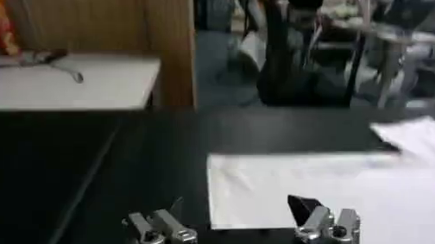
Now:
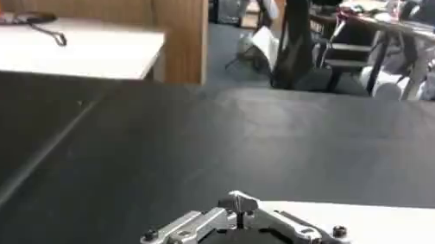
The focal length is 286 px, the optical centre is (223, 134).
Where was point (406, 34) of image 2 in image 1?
[376, 37]
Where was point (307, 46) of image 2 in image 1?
[286, 57]
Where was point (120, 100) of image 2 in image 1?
[133, 128]
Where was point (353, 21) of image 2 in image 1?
[329, 28]
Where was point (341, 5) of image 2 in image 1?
[319, 11]
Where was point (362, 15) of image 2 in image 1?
[337, 21]
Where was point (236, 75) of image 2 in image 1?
[228, 81]
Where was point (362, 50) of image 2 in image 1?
[345, 47]
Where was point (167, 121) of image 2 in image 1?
[168, 141]
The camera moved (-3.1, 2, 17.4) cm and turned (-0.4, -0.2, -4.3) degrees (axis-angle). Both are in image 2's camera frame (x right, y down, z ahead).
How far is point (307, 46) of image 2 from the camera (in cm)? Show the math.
Match in image 1: (286, 57)
Lens distortion: small
Corrected for the turn = (286, 57) rotated by (0.4, 0.2, 4.3) degrees = (293, 60)
Parallax in x = 293 - 307 = -14 px
Pixels from centre = 293 - 223 = 70 px
Depth = (focal length * move right - pixels from centre * move ahead) / parallax = (286 * (-3.1) - 70 * 17.4) / (-14) = (-886.6 - 1218) / (-14) = -2104.6 / (-14) = 150.3 cm
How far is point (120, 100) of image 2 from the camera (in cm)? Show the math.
Match in image 1: (133, 128)
Lens distortion: small
Corrected for the turn = (133, 128) rotated by (0.4, 0.2, 4.3) degrees = (135, 119)
Parallax in y = 119 - 100 = 19 px
Pixels from centre = 119 - 134 = -15 px
Depth = (focal length * move down - pixels from centre * move ahead) / parallax = (286 * 2 - (-15) * 17.4) / 19 = (572 - (-261)) / 19 = 833 / 19 = 43.8 cm
